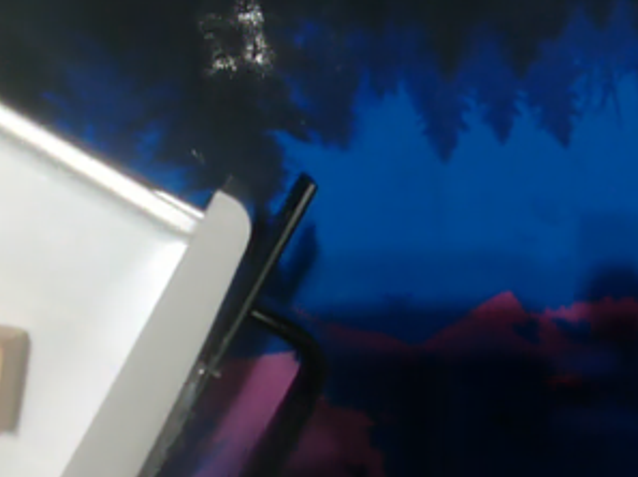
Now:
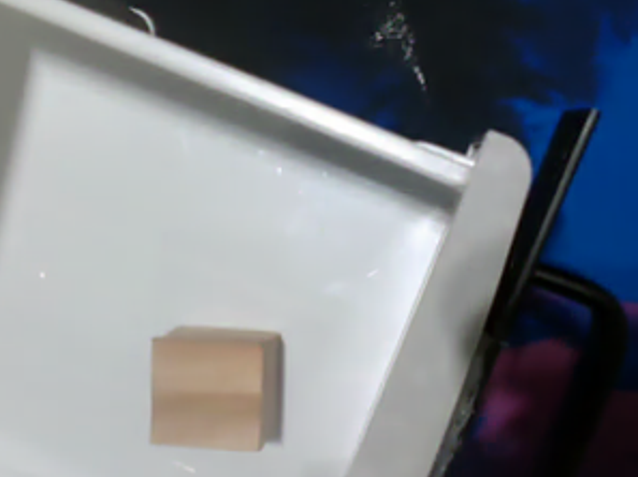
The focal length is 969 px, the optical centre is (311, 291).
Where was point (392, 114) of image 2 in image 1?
[160, 130]
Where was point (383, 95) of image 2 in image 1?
[158, 107]
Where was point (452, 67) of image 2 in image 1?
[225, 92]
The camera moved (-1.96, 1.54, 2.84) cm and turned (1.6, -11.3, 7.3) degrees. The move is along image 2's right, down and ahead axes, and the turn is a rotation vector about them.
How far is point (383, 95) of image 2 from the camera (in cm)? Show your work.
Match in image 1: (158, 107)
Lens distortion: small
Corrected for the turn = (158, 107) rotated by (-1.6, 11.3, -7.3) degrees = (330, 146)
Parallax in x = 330 - 383 = -53 px
Pixels from centre = 330 - 311 = 19 px
Depth = (focal length * move right - pixels from centre * move ahead) / parallax = (969 * (-1.96) - 19 * 2.84) / (-53) = (-1899.24 - 53.96) / (-53) = -1953.2 / (-53) = 36.9 cm
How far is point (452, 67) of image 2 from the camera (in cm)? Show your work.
Match in image 1: (225, 92)
Lens distortion: small
Corrected for the turn = (225, 92) rotated by (-1.6, 11.3, -7.3) degrees = (393, 120)
Parallax in x = 393 - 452 = -59 px
Pixels from centre = 393 - 311 = 82 px
Depth = (focal length * move right - pixels from centre * move ahead) / parallax = (969 * (-1.96) - 82 * 2.84) / (-59) = (-1899.24 - 232.88) / (-59) = -2132.12 / (-59) = 36.1 cm
